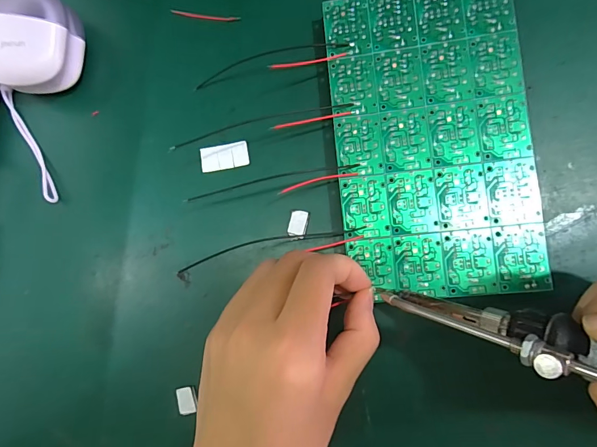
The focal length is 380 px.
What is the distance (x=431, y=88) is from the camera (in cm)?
21.2

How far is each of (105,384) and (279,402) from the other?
150mm

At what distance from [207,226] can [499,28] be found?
202 mm

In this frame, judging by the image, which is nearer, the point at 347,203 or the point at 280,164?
the point at 347,203

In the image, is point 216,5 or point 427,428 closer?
point 427,428

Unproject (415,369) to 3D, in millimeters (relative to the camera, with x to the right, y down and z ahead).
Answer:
(66, 82, 214)

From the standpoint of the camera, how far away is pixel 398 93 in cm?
21.4

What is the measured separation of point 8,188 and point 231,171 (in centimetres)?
16.3

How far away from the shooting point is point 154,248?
24.4 cm

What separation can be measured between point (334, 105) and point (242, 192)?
7.7cm

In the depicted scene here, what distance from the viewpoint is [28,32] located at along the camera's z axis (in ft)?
0.75

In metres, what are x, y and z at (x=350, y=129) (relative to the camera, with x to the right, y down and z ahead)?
(0.029, -0.053, 0.216)

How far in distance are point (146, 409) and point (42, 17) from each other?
0.821ft

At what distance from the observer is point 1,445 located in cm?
25.3

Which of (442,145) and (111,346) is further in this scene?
(111,346)

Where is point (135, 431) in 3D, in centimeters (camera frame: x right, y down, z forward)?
(-10.0, 12.8, 23.3)

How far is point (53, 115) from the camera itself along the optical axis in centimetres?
26.2

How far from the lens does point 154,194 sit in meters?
0.25

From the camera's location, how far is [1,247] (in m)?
0.26

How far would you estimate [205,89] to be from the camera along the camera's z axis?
0.24m

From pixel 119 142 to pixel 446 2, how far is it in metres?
0.22
